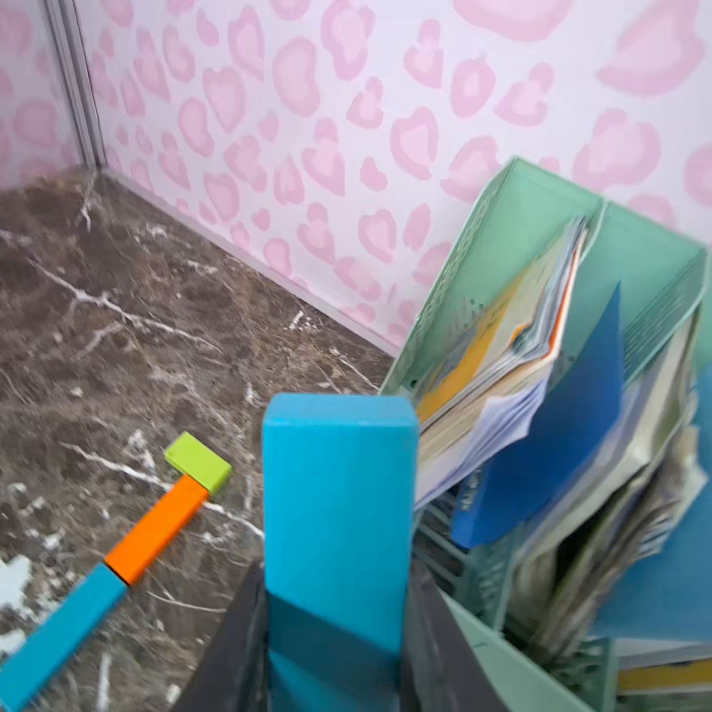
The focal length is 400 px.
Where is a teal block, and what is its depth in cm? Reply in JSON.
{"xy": [340, 443], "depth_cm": 7.5}
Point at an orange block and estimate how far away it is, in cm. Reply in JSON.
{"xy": [146, 540], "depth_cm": 34.3}
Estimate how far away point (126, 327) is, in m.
0.50
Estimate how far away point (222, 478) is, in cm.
38.9
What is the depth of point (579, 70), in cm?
33.5
